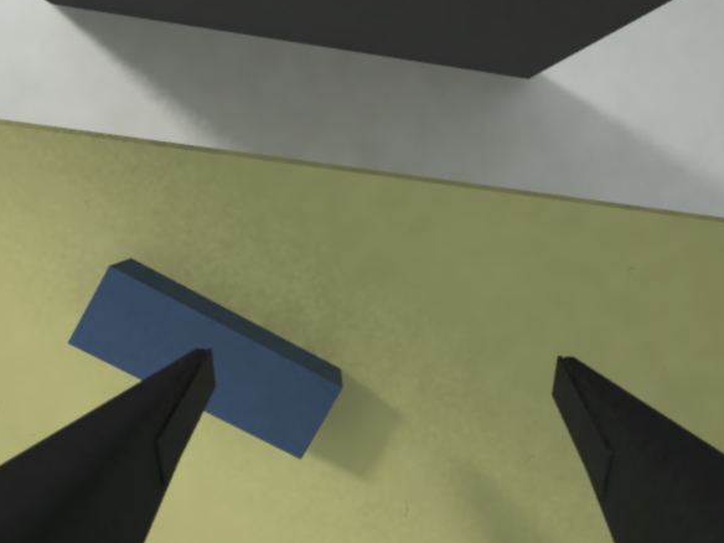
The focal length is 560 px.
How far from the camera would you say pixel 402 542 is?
0.223 metres

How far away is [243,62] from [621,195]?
2.284 ft

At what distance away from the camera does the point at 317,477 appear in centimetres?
21.7

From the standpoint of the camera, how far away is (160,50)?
2.960 ft

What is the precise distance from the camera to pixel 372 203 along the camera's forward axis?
8.01 inches

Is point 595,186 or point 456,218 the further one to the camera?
point 595,186

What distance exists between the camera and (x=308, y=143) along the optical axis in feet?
3.079

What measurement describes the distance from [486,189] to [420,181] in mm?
25

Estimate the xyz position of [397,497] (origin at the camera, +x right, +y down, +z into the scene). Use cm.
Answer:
(1.4, 8.9, 22.0)

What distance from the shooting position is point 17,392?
0.204 meters

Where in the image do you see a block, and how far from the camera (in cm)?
(246, 353), 18.7 cm

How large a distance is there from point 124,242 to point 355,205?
0.083m

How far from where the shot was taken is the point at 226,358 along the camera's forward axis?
0.187 meters

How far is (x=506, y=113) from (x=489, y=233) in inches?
32.09

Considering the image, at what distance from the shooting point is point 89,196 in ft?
0.644

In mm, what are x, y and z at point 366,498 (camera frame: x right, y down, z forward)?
(2, 89, 220)

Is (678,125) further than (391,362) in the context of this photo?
Yes

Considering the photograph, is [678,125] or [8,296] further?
[678,125]
